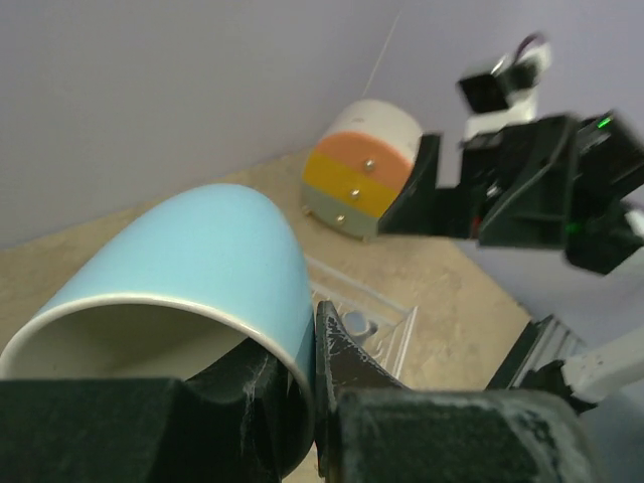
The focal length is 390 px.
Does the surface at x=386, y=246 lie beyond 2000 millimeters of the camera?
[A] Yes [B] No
[B]
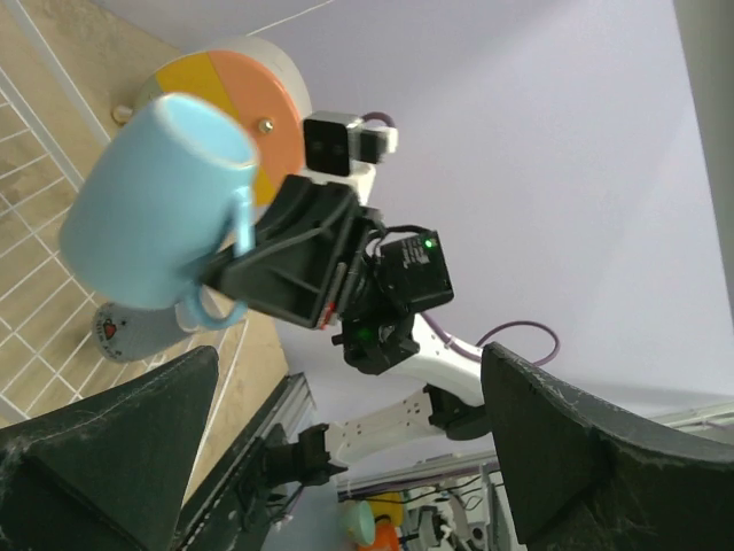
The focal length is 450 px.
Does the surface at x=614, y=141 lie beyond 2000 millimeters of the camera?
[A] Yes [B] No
[B]
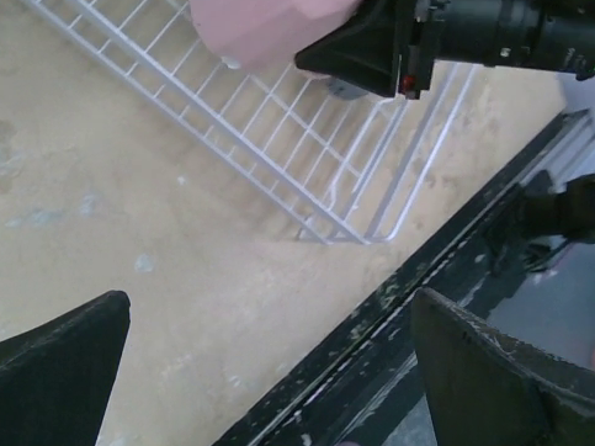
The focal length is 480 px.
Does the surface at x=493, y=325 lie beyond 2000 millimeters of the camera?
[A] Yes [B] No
[B]
